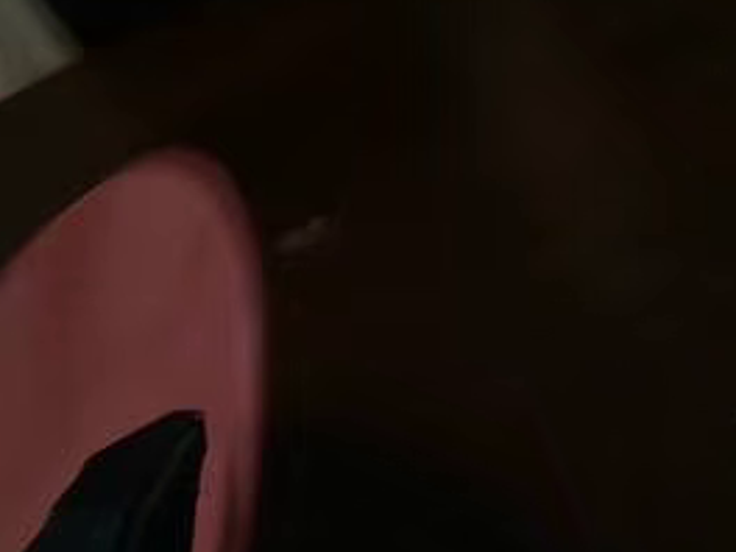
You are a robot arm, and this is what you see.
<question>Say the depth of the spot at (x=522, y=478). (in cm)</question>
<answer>22.4 centimeters</answer>
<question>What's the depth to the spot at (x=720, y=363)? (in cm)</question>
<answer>22.3 centimeters</answer>
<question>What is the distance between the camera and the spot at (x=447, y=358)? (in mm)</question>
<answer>265 millimeters</answer>
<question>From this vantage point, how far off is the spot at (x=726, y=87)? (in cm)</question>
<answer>29.6 centimeters</answer>
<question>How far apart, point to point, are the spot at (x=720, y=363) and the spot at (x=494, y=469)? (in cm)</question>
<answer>5.0 centimeters</answer>
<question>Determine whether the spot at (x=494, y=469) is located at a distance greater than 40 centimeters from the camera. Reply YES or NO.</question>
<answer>NO</answer>
